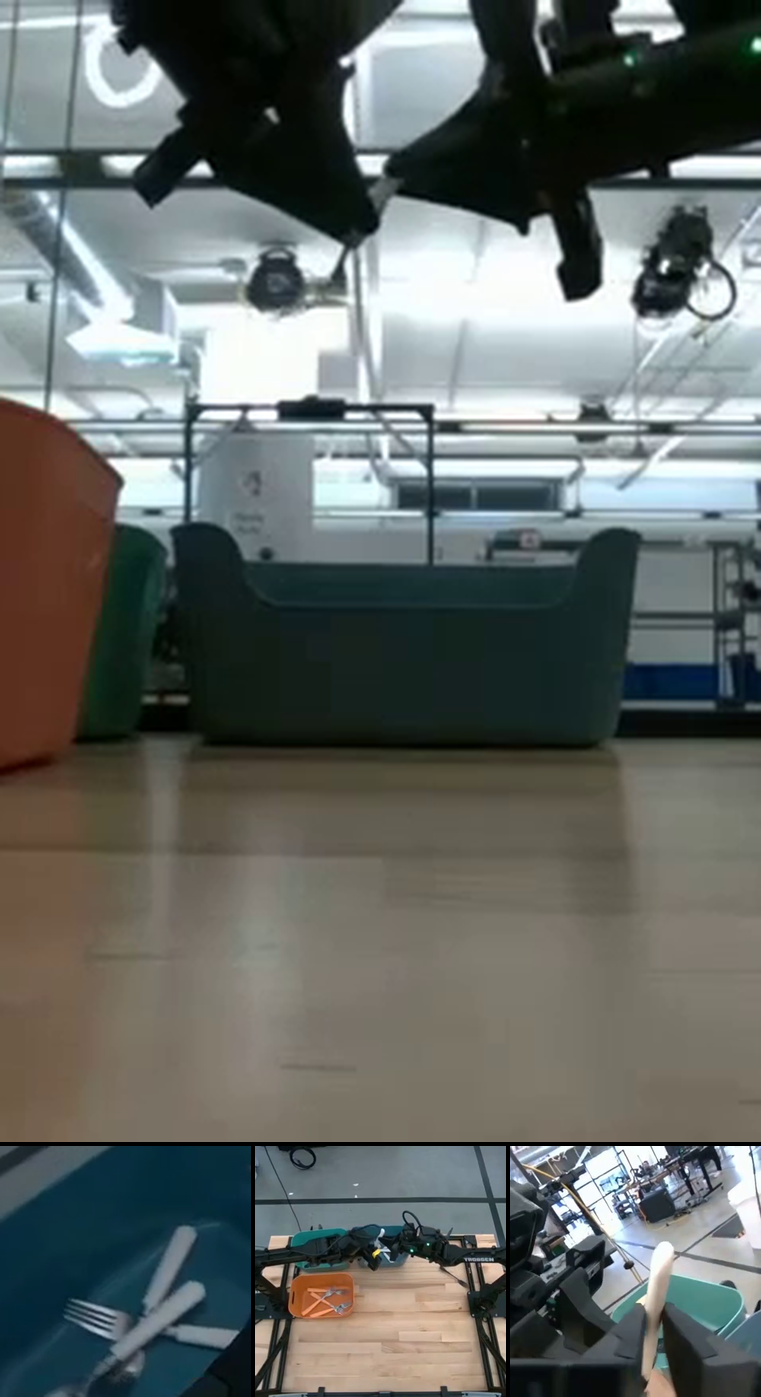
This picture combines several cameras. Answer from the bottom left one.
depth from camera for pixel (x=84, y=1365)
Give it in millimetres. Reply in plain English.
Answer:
Pixel (x=84, y=1365) lies at roughly 397 millimetres from the camera.
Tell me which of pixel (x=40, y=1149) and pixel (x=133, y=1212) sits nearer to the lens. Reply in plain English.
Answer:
Comparing pixel (x=40, y=1149) and pixel (x=133, y=1212), the smaller distance from the camera belongs to pixel (x=133, y=1212).
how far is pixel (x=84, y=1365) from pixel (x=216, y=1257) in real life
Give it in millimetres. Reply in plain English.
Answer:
The straight-line distance between pixel (x=216, y=1257) and pixel (x=84, y=1365) is 137 millimetres.
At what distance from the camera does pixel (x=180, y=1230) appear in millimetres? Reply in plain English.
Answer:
Pixel (x=180, y=1230) lies at roughly 435 millimetres from the camera.
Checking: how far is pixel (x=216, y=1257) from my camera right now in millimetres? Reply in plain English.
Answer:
The depth at pixel (x=216, y=1257) is 424 millimetres.
